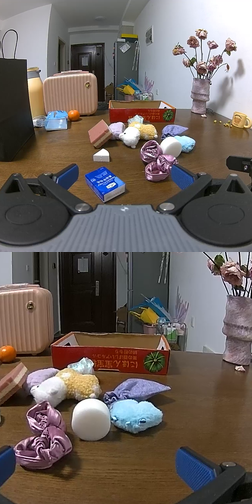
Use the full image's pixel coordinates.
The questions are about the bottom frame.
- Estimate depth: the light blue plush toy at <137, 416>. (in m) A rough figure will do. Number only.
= 0.39
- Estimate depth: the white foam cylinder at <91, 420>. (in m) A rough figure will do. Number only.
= 0.36
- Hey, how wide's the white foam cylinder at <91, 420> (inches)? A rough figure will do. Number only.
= 2
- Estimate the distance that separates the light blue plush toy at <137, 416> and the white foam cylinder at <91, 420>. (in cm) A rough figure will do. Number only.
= 8
